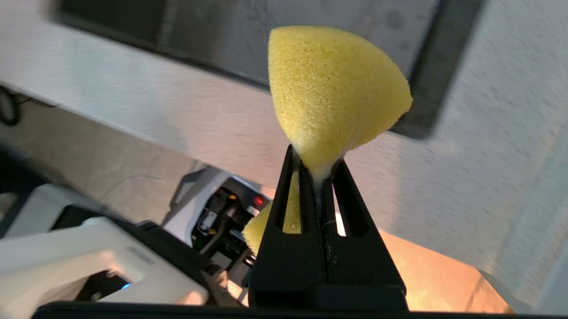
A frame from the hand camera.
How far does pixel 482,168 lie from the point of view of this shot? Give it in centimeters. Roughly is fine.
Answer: 28 cm
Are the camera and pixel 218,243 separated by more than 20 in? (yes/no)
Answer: yes
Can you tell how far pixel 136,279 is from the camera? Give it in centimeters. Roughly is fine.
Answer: 35 cm
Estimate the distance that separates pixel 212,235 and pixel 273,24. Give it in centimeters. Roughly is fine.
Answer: 83 cm
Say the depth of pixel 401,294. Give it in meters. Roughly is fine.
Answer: 0.07 m
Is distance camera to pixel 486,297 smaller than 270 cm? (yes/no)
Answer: yes
